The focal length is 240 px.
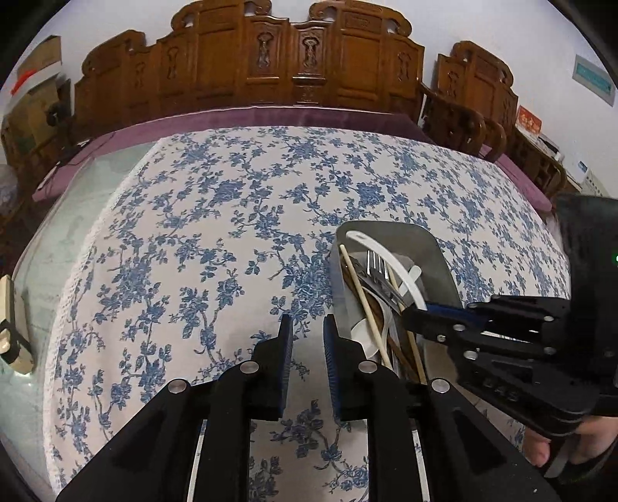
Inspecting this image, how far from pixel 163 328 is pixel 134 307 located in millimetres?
52

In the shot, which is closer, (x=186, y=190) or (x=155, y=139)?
(x=186, y=190)

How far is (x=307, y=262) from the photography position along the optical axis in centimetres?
27.9

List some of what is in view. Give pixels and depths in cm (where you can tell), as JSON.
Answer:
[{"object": "tray", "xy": [424, 240], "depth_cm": 25.9}, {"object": "blue floral tablecloth", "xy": [231, 232], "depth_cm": 29.8}, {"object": "white spatula handle", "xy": [382, 250]}]

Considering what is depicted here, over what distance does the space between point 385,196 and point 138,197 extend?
17.08 inches

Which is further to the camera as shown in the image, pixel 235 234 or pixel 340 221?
pixel 340 221

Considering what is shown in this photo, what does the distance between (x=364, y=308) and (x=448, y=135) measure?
0.942 meters

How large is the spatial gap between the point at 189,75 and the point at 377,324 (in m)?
1.337

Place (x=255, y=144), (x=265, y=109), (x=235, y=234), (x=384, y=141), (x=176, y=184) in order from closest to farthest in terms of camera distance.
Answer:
(x=235, y=234)
(x=176, y=184)
(x=255, y=144)
(x=384, y=141)
(x=265, y=109)

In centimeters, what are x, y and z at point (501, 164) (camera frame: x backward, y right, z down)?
(-84.5, 99.5, -50.8)

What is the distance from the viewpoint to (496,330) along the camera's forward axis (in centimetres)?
12.6

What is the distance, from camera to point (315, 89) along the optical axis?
0.927 meters

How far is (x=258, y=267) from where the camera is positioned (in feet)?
0.880

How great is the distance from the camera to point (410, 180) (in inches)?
16.26

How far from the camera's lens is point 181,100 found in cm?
88.0

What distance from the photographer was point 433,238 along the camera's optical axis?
0.805 ft

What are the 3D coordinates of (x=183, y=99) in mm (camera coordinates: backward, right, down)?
(-876, -641, -835)

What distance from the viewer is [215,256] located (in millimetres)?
274
